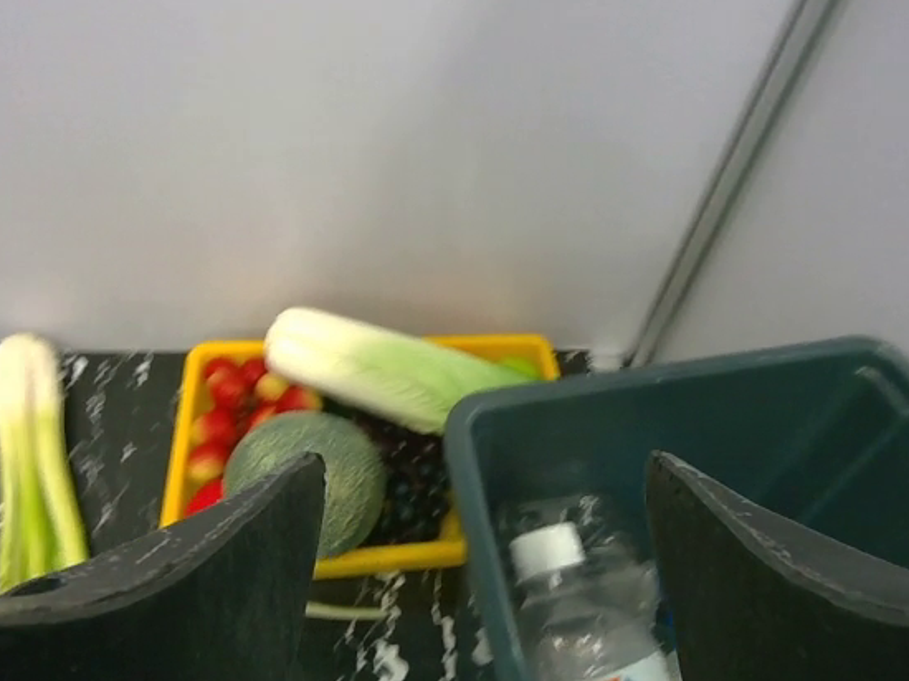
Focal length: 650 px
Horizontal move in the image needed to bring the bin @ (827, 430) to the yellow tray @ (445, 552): left.
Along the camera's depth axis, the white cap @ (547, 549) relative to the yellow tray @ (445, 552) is closer.
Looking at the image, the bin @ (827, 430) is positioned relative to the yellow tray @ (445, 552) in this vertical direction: up.
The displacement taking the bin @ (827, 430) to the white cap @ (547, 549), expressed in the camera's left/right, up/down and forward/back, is 18.3 centimetres to the left, 4.3 centimetres down and 11.9 centimetres back.
